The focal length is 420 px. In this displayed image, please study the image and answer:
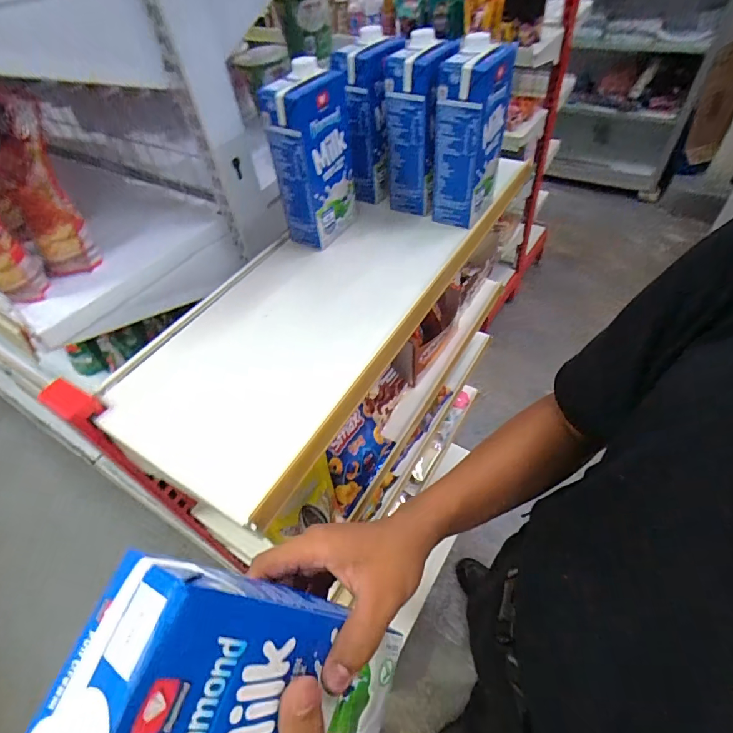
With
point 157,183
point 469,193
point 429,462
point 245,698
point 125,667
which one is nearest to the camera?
point 125,667

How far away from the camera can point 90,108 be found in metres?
0.631

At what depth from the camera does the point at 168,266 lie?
0.559m

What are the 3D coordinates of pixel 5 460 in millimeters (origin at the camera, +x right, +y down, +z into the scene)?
(-1567, 408, 1831)

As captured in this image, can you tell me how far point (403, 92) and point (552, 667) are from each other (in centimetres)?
63.2

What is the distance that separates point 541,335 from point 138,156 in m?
1.810

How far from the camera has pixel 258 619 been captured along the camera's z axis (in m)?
0.210

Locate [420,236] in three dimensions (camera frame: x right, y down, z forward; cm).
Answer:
(7.9, -19.0, 62.0)

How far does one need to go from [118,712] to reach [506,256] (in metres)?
2.059

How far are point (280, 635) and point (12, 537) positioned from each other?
212.4cm

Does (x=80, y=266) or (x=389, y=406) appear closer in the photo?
(x=80, y=266)

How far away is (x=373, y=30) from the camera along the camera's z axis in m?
0.552

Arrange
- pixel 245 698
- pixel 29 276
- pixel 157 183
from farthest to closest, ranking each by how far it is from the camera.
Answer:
1. pixel 157 183
2. pixel 29 276
3. pixel 245 698

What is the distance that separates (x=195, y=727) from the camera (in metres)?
0.183

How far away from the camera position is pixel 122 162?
28.04 inches

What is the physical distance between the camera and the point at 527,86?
1.517m

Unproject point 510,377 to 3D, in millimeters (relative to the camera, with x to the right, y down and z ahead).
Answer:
(673, 51, 1974)

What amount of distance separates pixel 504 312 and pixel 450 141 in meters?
1.529

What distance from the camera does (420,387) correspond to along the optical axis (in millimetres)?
765

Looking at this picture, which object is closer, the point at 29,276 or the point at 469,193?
the point at 29,276

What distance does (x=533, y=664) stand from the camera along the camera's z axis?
36.5 centimetres

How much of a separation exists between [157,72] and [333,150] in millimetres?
205

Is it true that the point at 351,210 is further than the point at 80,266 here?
Yes
